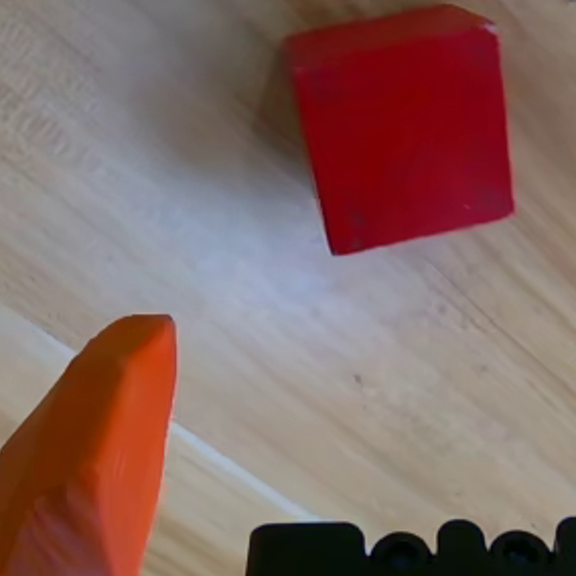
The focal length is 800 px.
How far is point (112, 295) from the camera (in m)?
0.207
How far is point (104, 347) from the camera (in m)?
0.119
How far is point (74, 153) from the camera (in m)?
0.190
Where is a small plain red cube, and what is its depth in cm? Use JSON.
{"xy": [396, 94], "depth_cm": 15.4}
